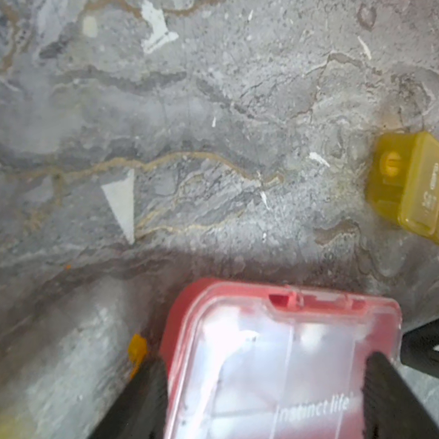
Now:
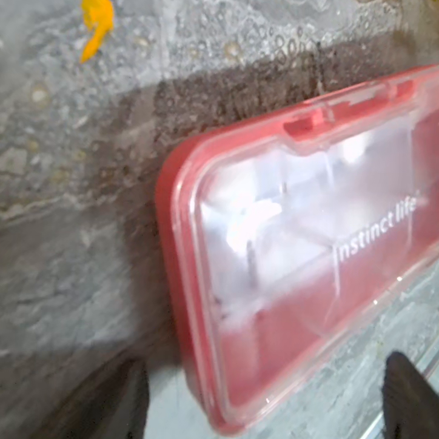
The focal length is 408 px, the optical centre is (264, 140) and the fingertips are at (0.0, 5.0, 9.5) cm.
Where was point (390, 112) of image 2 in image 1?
[344, 318]
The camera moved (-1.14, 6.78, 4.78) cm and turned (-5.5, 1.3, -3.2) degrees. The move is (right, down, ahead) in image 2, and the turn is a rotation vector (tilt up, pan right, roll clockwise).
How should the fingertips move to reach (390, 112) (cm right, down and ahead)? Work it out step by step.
Same point in image 1: (344, 318)
Lens distortion: small, but non-square pixels can throw off triangulation
Estimated depth ≈ 11.6 cm
Right of the camera = (x - centre x) × depth / focal length = (390 - 264) × 11.6 / 408 = 3.6 cm
Down from the camera = (y - centre y) × depth / focal length = (112 - 140) × 11.6 / 408 = -0.8 cm
From the fingertips = (right, down, depth) - fingertips = (3.6, -0.8, 11.6) - (0.0, 5.0, 9.5) = (3.6, -5.8, 2.1) cm
Is that point where the fingertips would close? no
